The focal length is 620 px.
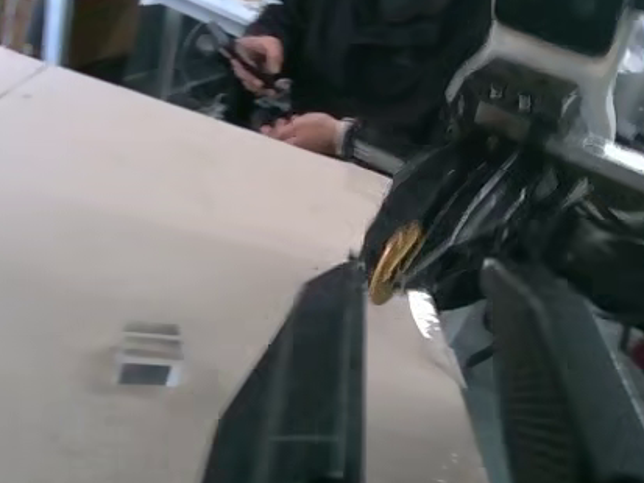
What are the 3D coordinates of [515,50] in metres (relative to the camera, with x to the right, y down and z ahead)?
(0.063, -0.062, 0.196)

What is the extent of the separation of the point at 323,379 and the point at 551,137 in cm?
14.7

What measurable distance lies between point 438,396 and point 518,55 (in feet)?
0.797

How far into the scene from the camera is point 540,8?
184mm

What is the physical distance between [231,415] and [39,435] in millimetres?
237

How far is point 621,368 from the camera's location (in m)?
0.065

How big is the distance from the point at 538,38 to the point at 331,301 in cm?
14.8

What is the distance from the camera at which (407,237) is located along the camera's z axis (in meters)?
0.152

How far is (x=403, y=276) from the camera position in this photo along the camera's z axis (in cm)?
14.8

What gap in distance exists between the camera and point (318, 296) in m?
0.082

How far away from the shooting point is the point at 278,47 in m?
1.019

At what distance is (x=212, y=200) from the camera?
504mm

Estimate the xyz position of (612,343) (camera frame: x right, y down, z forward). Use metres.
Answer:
(0.033, 0.012, 0.069)

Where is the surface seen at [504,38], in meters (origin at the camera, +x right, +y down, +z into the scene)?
(0.060, -0.067, 0.198)

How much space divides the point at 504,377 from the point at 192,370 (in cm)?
27.2

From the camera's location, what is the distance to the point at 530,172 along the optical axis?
188 mm

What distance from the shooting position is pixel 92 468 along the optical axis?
262 mm
